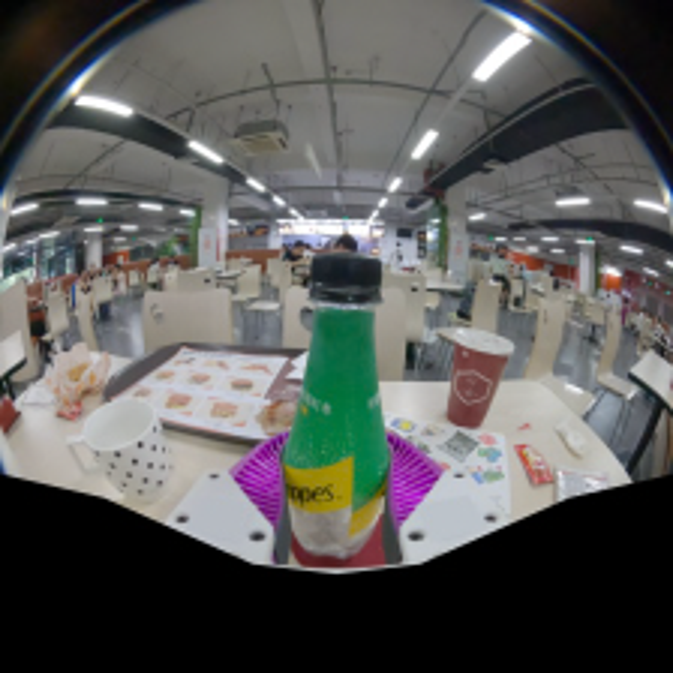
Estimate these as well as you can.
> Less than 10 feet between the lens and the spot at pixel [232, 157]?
No
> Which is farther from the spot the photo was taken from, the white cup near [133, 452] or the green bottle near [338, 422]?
white cup
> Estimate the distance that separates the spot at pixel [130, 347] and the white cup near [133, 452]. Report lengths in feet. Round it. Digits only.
11
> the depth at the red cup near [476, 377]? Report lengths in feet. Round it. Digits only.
1
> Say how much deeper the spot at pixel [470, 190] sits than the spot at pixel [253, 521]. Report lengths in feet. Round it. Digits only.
17
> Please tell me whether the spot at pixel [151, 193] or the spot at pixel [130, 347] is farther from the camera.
spot at pixel [151, 193]
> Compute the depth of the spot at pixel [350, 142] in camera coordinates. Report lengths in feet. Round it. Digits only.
14
